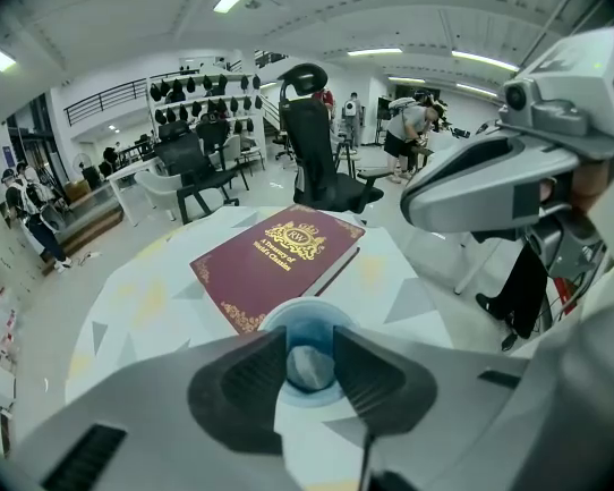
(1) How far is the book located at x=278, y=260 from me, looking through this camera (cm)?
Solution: 21.0
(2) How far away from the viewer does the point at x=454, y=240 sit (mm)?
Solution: 1449
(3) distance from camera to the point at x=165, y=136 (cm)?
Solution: 127.9
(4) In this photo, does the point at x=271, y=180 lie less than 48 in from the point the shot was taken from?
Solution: No
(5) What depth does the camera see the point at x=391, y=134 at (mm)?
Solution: 2070
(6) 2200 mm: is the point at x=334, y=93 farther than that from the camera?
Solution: Yes
